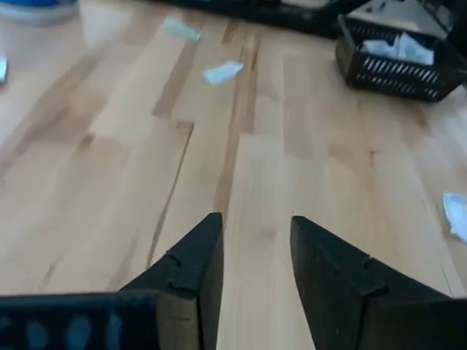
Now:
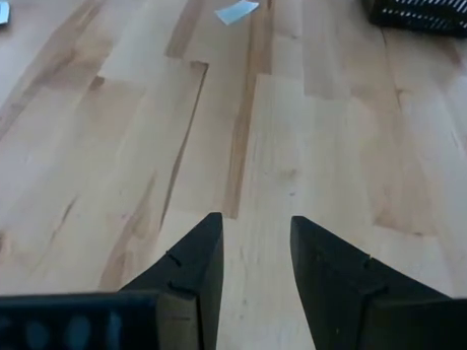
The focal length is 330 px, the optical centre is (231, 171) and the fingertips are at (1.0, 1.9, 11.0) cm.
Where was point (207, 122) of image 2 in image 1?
[190, 182]
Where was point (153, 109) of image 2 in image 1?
[140, 167]
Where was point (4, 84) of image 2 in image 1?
out of view
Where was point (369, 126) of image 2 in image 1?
[345, 185]
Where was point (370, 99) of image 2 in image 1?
[345, 159]
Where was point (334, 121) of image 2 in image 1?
[312, 181]
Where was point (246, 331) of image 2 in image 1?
out of view
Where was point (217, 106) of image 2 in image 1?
[201, 165]
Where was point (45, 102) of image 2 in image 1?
[34, 159]
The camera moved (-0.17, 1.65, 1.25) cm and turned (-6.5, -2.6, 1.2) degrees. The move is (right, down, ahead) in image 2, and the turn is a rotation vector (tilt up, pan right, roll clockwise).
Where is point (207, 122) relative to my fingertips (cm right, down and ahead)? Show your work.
Same point in image 1: (190, 182)
Lens distortion: small
With the camera's turn undone = (190, 182) rotated by (6.5, 2.6, -1.2) degrees = (205, 145)
Shift in y = 145 - 122 = 23 px
Pixels from centre = 145 - 171 = -26 px
Depth = (focal length * move down - pixels from centre * move ahead) / shift = (330 * 1.65 - (-26) * 1.25) / 23 = (544.5 - (-32.5)) / 23 = 577 / 23 = 25.1 cm
Right of the camera = (x - centre x) * depth / focal length = (207 - 231) * 25.1 / 330 = -1.8 cm
Down from the camera = (y - centre y) * depth / focal length = (122 - 171) * 25.1 / 330 = -3.7 cm
From the fingertips = (right, down, depth) - fingertips = (-1.8, -3.7, 25.1) - (1.0, 1.9, 11.0) = (-2.8, -5.6, 14.1) cm
If I closed now, would that point be between the fingertips? no
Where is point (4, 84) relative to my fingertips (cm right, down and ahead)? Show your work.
Same point in image 1: out of view, so can't triangulate
Depth by eye: about 25.0 cm
Right of the camera: about -17.4 cm
Down from the camera: about -6.7 cm
From the fingertips = (right, down, depth) - fingertips = (-17.4, -6.7, 25.0) - (1.0, 1.9, 11.0) = (-18.4, -8.6, 14.0) cm
If I closed now, would that point be between the fingertips? no
